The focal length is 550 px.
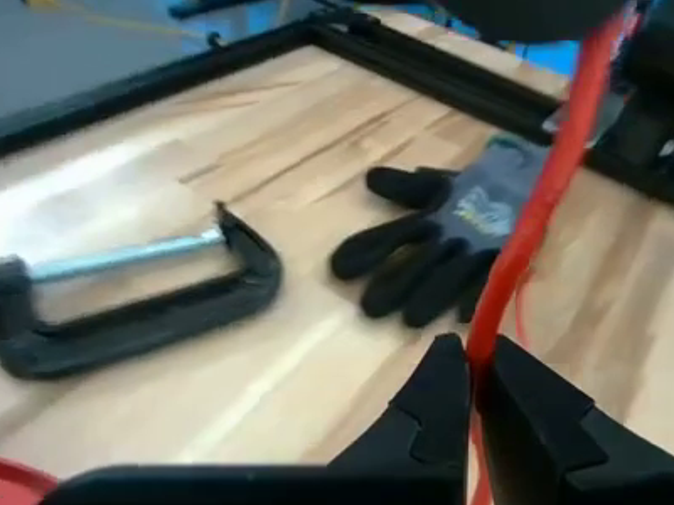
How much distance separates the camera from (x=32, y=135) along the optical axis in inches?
17.11

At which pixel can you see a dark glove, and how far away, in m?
(459, 246), 0.360 m

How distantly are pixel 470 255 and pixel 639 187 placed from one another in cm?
21.5

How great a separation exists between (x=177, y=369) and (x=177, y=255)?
8.7 cm

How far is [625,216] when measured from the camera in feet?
1.419

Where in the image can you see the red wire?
[491,320]

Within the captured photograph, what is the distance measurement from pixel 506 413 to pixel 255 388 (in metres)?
0.233

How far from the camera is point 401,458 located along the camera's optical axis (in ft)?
0.195

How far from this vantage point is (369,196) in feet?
1.393

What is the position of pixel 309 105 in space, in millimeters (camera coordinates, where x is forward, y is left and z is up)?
(521, 24, 137)

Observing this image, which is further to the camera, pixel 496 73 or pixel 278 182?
pixel 496 73

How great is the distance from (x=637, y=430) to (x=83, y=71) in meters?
2.399

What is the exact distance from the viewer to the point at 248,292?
1.080ft

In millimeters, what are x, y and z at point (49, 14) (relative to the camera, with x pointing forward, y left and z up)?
(2601, 1241, 1042)

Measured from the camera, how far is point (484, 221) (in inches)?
15.31

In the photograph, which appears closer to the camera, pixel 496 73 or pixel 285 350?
pixel 285 350

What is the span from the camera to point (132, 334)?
30.5 cm

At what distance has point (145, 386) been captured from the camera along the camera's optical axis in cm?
29.3
